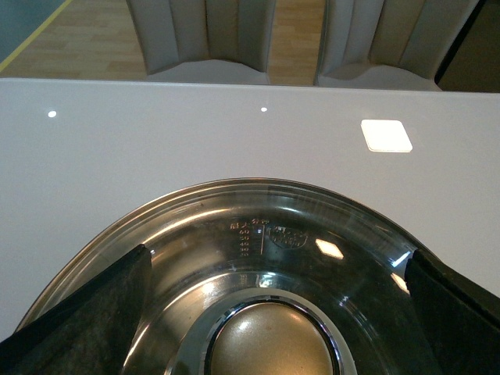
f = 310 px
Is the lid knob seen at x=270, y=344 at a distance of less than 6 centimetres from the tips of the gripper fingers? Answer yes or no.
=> Yes
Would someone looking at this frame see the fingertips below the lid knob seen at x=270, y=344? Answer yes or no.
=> No
